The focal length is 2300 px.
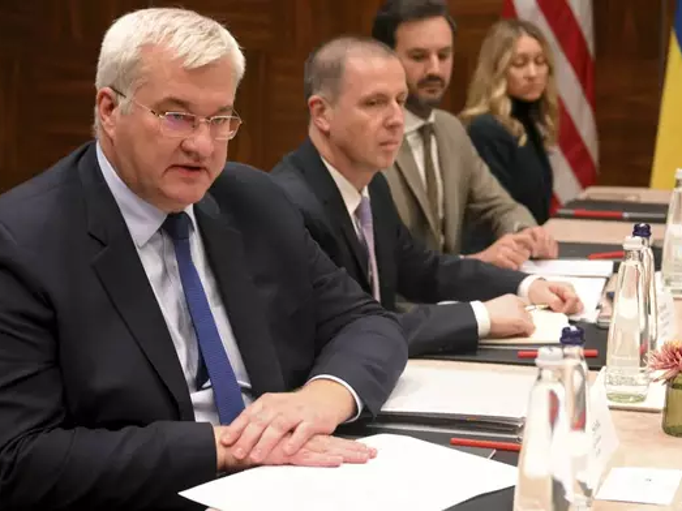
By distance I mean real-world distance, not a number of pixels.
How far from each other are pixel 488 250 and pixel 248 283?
8.11ft

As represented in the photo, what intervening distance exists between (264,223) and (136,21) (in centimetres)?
74

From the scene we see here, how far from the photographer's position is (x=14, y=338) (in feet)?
10.9

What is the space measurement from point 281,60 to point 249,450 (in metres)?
9.77

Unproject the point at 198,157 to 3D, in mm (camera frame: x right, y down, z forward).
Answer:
(-231, -160, 3738)

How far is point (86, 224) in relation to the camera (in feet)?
11.9

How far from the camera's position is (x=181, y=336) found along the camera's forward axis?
3838 millimetres

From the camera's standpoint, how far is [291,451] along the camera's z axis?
3311 mm

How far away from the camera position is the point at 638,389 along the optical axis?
3.90 m

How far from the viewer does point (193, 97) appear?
366 cm

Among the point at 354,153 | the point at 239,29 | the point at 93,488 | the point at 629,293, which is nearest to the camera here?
the point at 93,488

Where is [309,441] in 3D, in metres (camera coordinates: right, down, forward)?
(-0.05, 0.27, 3.38)

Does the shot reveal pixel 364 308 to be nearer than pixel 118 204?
No

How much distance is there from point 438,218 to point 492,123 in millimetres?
1441

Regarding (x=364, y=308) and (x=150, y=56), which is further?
(x=364, y=308)

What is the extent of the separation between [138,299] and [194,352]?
0.27 m

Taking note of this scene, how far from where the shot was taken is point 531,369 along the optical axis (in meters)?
4.34

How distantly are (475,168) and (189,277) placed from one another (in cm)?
432

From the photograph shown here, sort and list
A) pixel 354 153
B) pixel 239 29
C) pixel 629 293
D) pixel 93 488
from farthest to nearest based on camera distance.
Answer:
pixel 239 29, pixel 354 153, pixel 629 293, pixel 93 488

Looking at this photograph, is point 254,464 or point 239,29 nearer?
point 254,464

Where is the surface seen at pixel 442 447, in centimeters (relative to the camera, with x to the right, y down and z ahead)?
(15, 29, 341)

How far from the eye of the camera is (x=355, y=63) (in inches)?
224

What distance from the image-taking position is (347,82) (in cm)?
571
